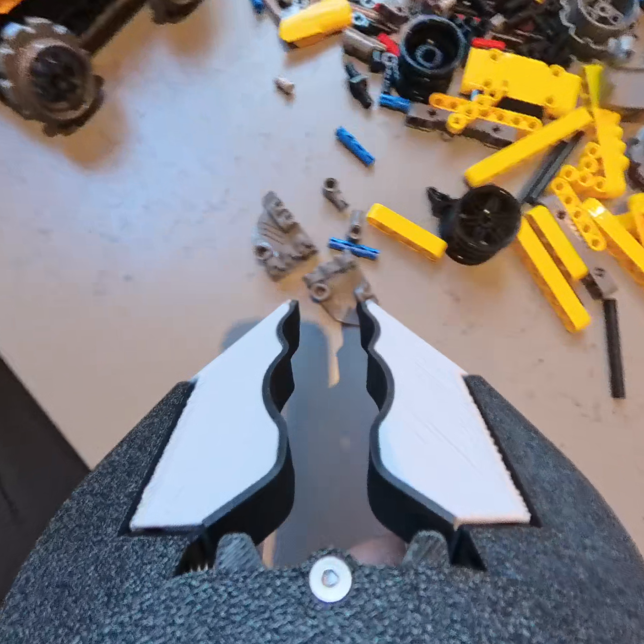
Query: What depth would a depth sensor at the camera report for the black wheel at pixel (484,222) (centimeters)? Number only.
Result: 16.6
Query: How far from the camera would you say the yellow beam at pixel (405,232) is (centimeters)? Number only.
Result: 17.4
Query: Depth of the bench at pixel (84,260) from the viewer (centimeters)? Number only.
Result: 18.0
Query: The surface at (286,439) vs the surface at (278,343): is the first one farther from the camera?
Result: nope
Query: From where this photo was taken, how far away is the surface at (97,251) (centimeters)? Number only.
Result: 18.1
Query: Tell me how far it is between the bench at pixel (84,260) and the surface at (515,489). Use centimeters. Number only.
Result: 19.6
